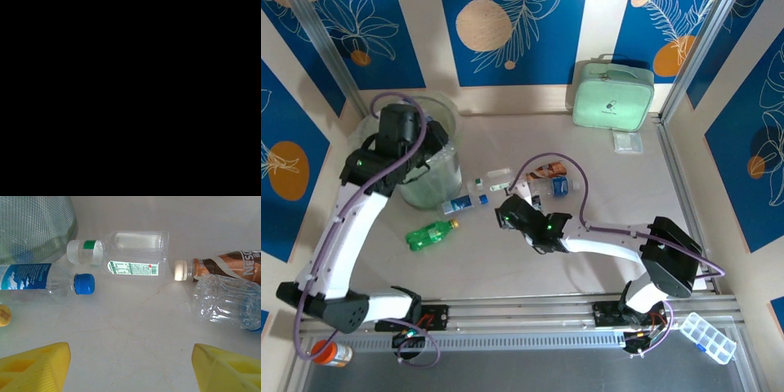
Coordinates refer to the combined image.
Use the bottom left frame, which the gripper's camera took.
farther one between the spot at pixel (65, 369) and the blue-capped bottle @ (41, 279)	blue-capped bottle @ (41, 279)
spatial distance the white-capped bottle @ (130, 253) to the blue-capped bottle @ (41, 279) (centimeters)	13
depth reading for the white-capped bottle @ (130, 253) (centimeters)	23
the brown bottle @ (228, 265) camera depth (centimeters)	22
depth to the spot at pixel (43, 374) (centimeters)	7
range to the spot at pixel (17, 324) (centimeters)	24
